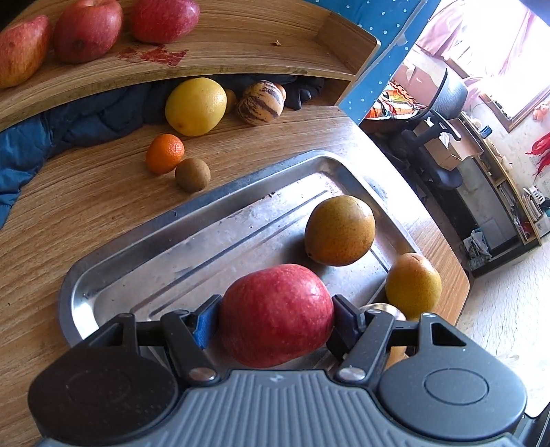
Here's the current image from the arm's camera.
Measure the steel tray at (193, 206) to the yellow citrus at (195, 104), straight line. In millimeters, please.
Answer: 94
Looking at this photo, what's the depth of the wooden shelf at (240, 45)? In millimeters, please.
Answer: 224
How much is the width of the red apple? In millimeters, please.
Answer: 59
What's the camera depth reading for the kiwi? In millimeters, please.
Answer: 183
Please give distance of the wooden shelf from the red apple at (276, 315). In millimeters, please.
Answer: 280
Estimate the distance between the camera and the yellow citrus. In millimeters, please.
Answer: 191
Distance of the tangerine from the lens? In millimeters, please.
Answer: 174
